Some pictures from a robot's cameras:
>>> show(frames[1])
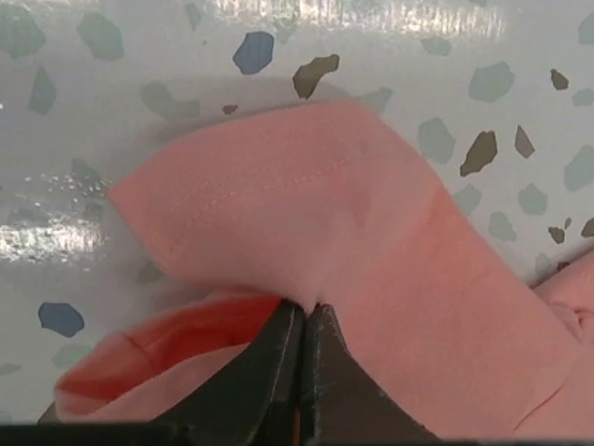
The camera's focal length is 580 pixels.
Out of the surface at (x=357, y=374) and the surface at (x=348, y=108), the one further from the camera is the surface at (x=348, y=108).
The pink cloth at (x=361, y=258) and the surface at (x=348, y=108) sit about 5.0 cm from each other.
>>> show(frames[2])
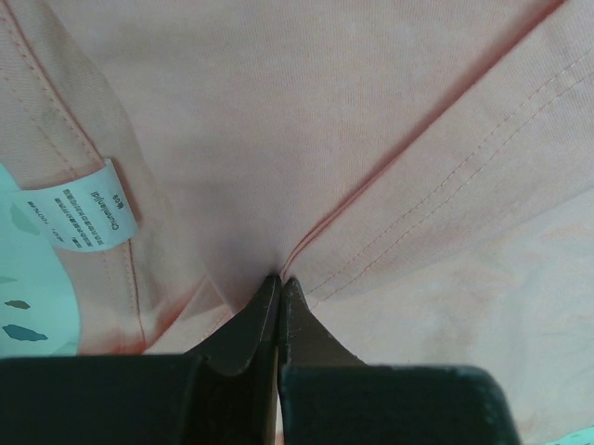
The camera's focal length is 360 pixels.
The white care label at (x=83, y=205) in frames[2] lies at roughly 11.1 cm from the camera.
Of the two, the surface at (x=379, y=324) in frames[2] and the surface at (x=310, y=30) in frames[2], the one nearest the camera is the surface at (x=310, y=30) in frames[2].
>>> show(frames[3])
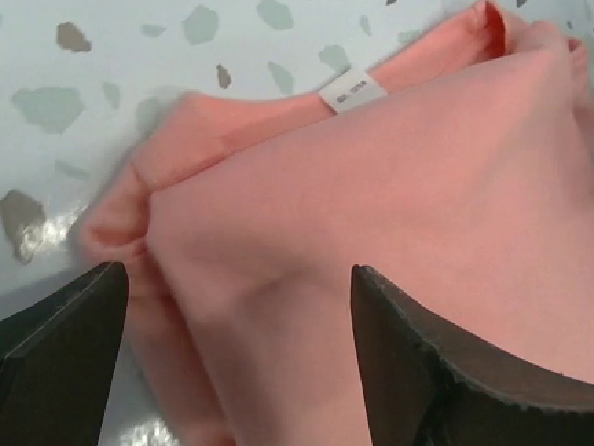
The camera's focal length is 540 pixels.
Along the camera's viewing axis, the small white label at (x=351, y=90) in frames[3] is 21.2 cm out.
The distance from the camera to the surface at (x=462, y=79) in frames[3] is 20.3 cm.
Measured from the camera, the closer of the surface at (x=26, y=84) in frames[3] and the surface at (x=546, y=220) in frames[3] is the surface at (x=26, y=84) in frames[3].
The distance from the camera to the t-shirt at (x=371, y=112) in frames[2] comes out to 11.4 cm.
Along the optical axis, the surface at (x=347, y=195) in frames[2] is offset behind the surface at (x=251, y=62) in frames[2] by 3.1 cm.
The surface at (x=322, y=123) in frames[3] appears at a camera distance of 18.0 cm.
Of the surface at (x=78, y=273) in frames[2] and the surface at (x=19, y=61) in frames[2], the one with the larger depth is the surface at (x=78, y=273) in frames[2].
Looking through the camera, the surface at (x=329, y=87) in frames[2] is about 10.7 cm away.
